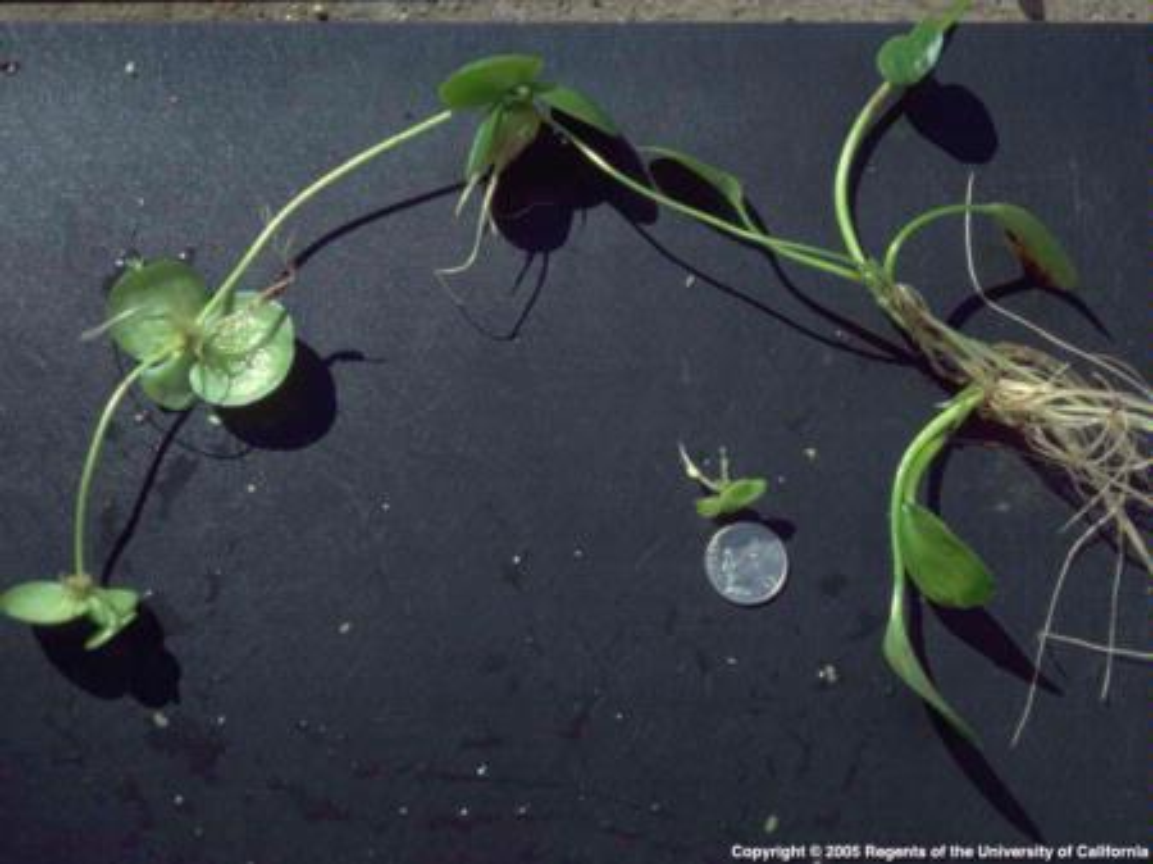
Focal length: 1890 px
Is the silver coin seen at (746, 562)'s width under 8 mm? no
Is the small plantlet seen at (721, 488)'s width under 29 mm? yes
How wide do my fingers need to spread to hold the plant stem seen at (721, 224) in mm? 2 mm
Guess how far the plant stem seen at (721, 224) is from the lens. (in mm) 403 mm
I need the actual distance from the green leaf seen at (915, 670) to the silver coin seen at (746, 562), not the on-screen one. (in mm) 42 mm
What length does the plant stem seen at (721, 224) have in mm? 75 mm
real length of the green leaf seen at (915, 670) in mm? 35 mm
